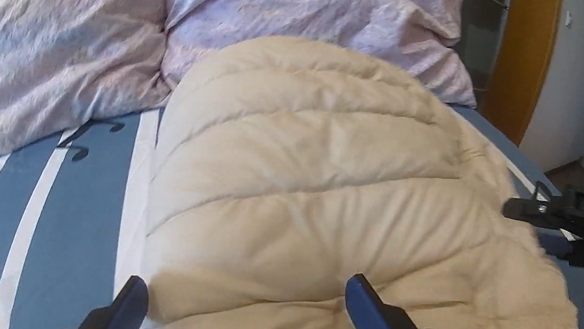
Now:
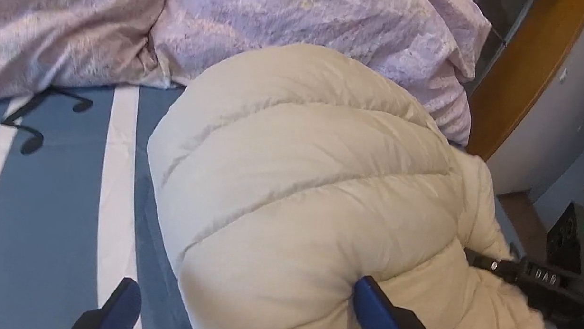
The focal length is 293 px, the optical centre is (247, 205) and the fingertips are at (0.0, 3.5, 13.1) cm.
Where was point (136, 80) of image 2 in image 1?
[156, 104]
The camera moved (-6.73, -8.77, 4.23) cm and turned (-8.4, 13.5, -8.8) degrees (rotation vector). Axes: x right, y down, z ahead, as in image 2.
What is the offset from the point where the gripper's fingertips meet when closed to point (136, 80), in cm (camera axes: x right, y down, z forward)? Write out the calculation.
In image 1: (156, 104)
Lens distortion: large, but it mostly cancels out here
With the camera's turn undone = (156, 104) rotated by (8.4, -13.5, 8.8) degrees = (87, 17)
Parallax in y = 17 - 80 = -63 px
Pixels from centre = 17 - 205 = -188 px
Depth = (focal length * move down - pixels from centre * move ahead) / parallax = (293 * (-8.77) - (-188) * 4.23) / (-63) = (-2569.61 - (-795.24)) / (-63) = -1774.37 / (-63) = 28.2 cm
Right of the camera ≈ -12.1 cm
Down from the camera ≈ -13.6 cm
From the fingertips = (right, down, depth) - fingertips = (-12.1, -13.6, 28.2) - (0.0, 3.5, 13.1) = (-12.1, -17.1, 15.1) cm
Between the fingers? no
